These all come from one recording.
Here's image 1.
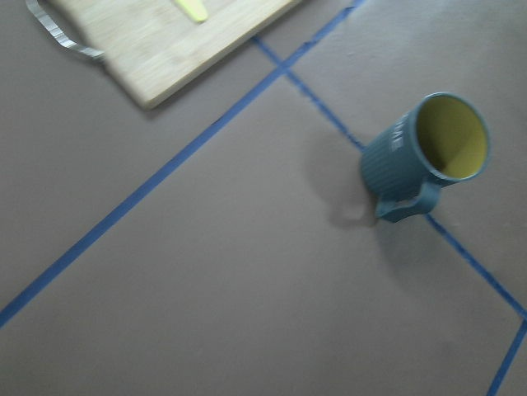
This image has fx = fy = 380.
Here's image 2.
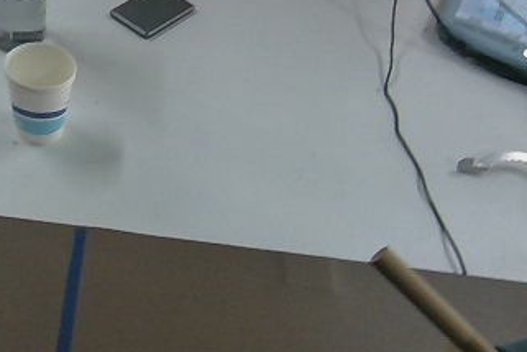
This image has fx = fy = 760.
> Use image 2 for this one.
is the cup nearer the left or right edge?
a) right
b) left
b) left
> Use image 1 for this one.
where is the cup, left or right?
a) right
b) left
a) right
